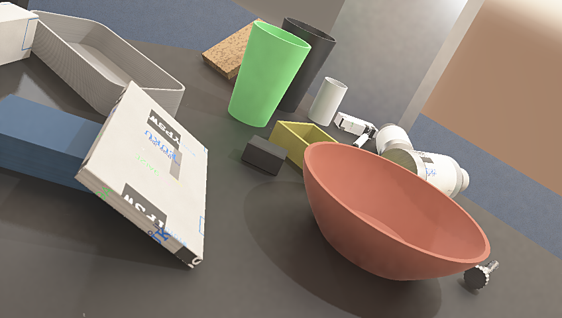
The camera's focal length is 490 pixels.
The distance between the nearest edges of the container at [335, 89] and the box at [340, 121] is 1.4 centimeters.
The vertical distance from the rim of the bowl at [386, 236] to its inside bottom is 4.6 centimeters.
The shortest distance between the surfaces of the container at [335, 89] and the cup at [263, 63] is 9.6 centimeters.
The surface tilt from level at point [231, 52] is 41°.
